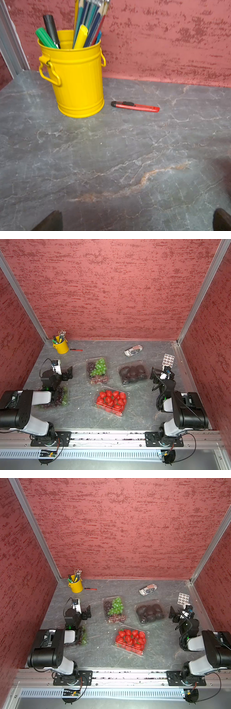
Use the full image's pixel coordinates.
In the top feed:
In the wrist-mounted camera's picture, how far above or below the tool's aim does the yellow pencil cup located at [74, 73] appear in centimeters? No need to be exact. Return JSON. Positive means down.

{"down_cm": -5}

The yellow pencil cup located at [74, 73] sits on which side of the fingers, left or right? Return JSON.

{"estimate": "left"}

How far off is the red cutter located at [134, 106] from the hand's fingertips in centimeters? No need to be exact. Return JSON.

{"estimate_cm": 25}

Give me the depth of the yellow pencil cup located at [74, 73]. (in centimeters) No need to be exact. Return JSON.

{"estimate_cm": 24}

